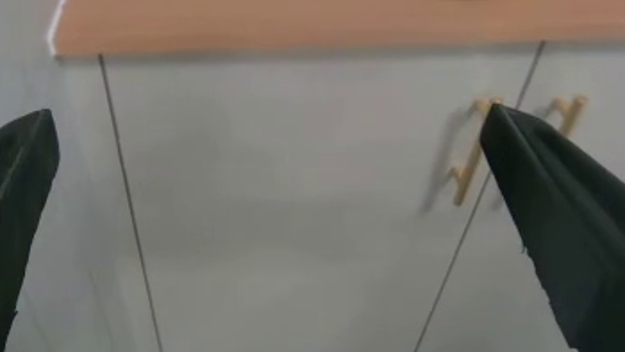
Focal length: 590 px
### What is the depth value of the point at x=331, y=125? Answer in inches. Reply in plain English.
Roughly 22.1 inches from the viewpoint.

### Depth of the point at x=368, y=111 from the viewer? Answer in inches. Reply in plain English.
About 21.9 inches.

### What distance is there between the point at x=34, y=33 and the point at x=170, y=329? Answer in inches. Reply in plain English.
It comes to 21.0 inches.

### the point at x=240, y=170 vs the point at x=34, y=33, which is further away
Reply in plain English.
The point at x=240, y=170 is farther.

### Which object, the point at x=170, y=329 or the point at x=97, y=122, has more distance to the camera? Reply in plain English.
That's the point at x=170, y=329.

